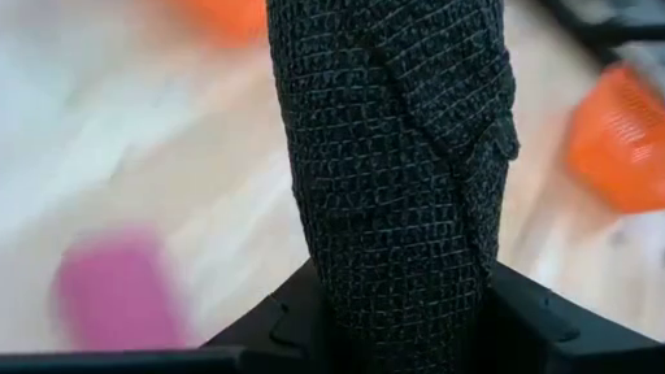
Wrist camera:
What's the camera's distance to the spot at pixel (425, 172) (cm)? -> approx. 6.8cm
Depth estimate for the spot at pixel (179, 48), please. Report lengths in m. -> approx. 0.299m
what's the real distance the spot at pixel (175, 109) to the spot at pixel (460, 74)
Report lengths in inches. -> approx. 9.7in
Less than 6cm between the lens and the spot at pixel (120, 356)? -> yes
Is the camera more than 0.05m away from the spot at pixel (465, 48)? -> yes
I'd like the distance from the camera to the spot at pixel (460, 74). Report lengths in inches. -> approx. 2.6in
